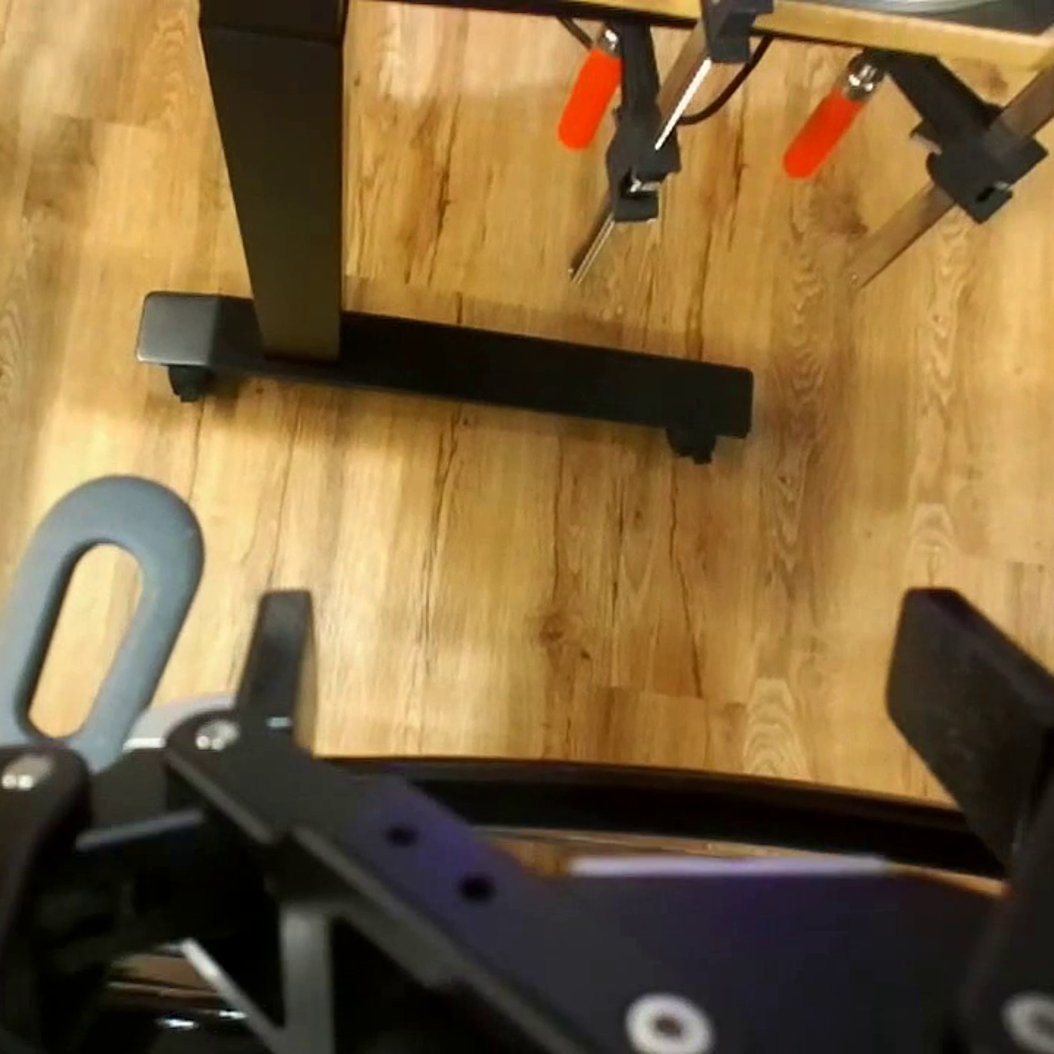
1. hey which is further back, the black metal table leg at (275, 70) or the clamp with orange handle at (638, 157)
The black metal table leg
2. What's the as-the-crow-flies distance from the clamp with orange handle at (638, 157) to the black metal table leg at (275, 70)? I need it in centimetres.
22.7 centimeters
